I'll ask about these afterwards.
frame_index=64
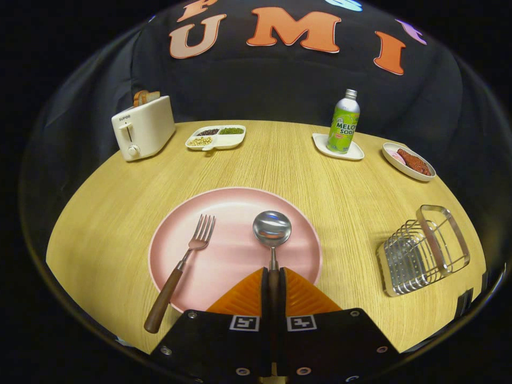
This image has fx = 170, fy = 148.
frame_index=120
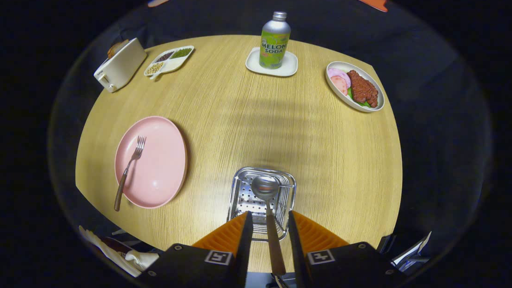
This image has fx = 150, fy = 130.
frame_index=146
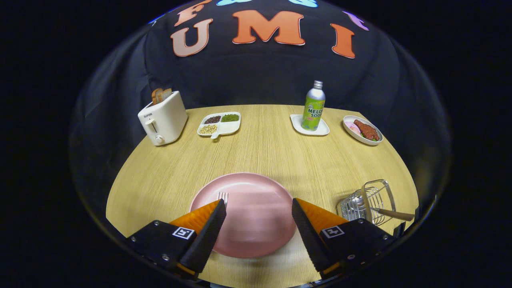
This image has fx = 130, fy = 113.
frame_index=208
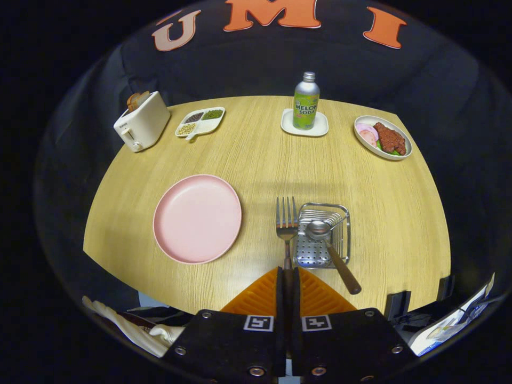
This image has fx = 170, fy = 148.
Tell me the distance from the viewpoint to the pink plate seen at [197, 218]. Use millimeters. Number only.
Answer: 355
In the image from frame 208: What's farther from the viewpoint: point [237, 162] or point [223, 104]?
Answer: point [223, 104]
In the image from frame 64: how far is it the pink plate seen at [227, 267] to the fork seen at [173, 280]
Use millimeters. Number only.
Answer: 69
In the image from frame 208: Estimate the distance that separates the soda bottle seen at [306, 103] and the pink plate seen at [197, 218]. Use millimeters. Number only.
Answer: 392
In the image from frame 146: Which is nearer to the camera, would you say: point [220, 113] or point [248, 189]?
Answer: point [248, 189]
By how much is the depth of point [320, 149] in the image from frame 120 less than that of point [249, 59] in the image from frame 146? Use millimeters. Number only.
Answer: 219
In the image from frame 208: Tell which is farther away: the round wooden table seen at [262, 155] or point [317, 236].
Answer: round wooden table seen at [262, 155]
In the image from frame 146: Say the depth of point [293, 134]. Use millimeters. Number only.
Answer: 436
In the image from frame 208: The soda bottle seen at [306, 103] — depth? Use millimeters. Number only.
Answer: 362
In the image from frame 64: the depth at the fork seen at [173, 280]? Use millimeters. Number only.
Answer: 139
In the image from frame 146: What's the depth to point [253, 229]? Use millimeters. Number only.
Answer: 200
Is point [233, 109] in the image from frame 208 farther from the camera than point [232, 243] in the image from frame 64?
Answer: Yep.
